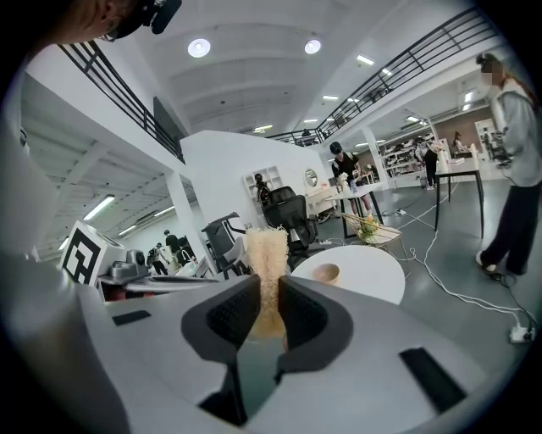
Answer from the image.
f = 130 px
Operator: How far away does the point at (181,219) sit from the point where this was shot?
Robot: 227cm
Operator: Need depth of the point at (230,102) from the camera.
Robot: 370cm
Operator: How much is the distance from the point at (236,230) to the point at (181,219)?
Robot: 122cm
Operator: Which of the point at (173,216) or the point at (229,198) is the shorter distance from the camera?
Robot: the point at (229,198)
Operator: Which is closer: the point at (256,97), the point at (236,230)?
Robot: the point at (236,230)
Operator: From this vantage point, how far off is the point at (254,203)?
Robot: 334cm
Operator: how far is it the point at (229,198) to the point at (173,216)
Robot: 280cm
